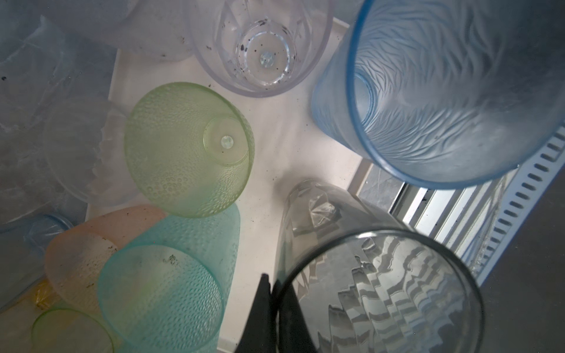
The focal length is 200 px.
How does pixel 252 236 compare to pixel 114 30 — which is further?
pixel 252 236

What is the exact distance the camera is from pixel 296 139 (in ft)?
0.697

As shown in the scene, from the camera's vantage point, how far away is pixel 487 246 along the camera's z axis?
0.787 feet

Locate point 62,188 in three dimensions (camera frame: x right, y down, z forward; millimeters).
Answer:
(-252, 18, 234)

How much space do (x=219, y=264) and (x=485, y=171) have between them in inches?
5.49

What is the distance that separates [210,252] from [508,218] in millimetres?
332

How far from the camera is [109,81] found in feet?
0.677

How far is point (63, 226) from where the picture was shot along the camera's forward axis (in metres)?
0.238

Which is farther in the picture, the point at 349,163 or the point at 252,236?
the point at 252,236

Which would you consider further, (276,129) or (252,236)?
(252,236)

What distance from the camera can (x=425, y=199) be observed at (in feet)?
0.763

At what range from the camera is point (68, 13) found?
103 mm

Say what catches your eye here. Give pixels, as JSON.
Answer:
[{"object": "pink glass", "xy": [76, 265]}, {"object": "teal glass", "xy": [159, 289]}, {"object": "green glass", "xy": [186, 146]}]

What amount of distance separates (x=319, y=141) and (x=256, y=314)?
0.563 ft

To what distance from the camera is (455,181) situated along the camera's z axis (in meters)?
0.077

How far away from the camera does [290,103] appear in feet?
0.669

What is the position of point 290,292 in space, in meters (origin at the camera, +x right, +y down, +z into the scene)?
(0.006, 0.044, 0.078)

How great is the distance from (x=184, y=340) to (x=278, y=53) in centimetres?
23.1
